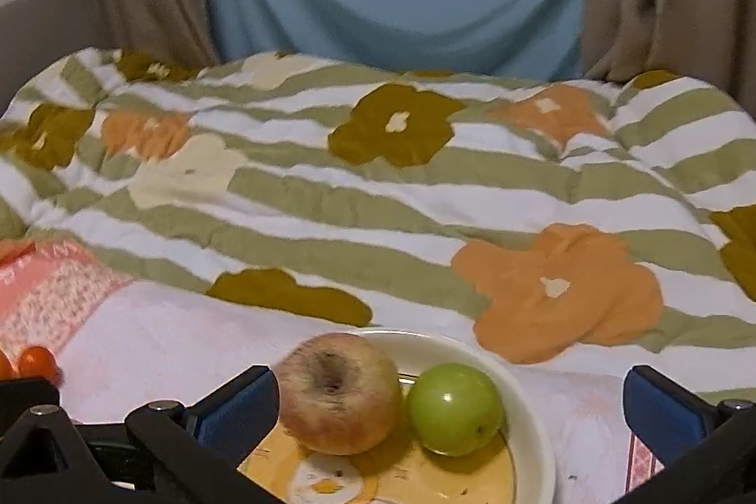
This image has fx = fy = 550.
<question>Does the green apple near x=452, y=401 surpass 9 cm in width? True or false?</question>
<answer>false</answer>
